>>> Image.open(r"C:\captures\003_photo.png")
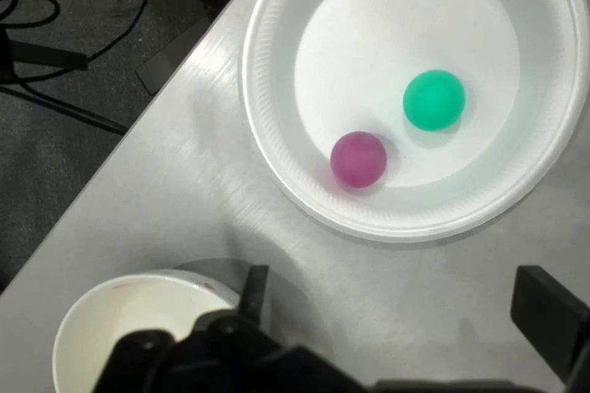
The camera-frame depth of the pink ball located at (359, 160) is 31 centimetres.
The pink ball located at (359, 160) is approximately 4 centimetres in width.
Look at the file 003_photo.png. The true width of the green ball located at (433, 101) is 4 centimetres.
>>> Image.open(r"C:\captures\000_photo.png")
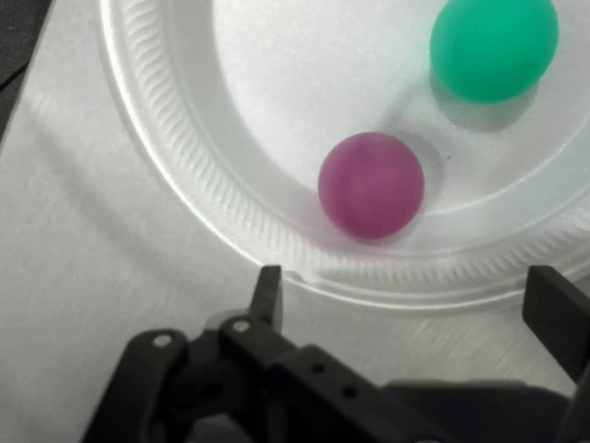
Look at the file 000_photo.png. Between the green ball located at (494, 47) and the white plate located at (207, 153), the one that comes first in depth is the green ball.
